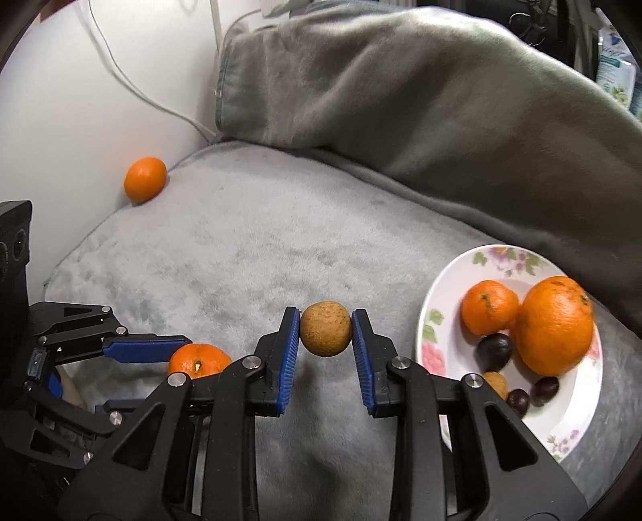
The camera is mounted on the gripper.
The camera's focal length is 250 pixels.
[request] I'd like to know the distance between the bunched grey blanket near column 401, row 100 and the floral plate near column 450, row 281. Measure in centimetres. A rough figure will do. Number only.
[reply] 17
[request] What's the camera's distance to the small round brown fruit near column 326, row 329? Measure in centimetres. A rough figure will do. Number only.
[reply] 11
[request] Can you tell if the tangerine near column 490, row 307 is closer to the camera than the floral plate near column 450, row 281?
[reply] Yes.
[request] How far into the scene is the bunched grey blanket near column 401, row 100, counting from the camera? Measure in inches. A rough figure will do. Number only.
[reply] 8
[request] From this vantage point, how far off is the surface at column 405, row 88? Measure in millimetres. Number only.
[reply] 185
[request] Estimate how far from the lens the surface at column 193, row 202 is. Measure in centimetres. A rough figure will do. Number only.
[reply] 28
